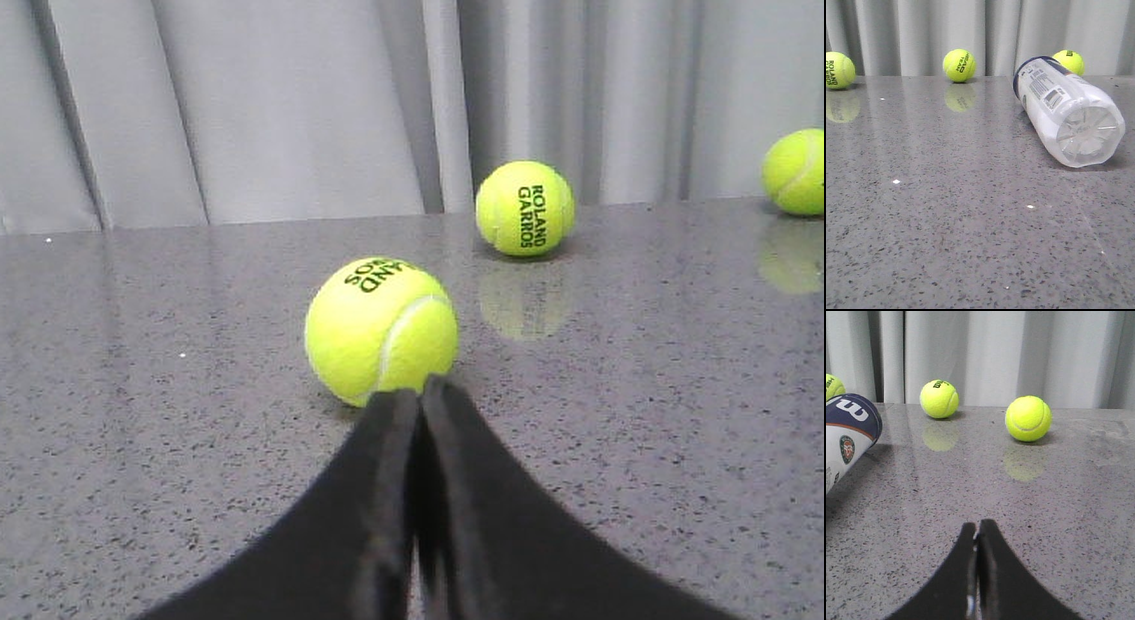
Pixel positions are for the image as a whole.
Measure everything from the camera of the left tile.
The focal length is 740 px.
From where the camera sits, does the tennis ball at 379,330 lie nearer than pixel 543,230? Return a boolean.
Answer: True
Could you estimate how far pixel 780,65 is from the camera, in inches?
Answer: Somewhere near 23.7 inches.
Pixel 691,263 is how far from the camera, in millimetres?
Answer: Looks like 490 millimetres.
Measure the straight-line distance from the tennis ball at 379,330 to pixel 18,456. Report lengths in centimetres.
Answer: My estimate is 16.7 centimetres.
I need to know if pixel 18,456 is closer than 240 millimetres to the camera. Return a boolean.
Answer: False
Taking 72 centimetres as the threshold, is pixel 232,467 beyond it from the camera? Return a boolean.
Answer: False
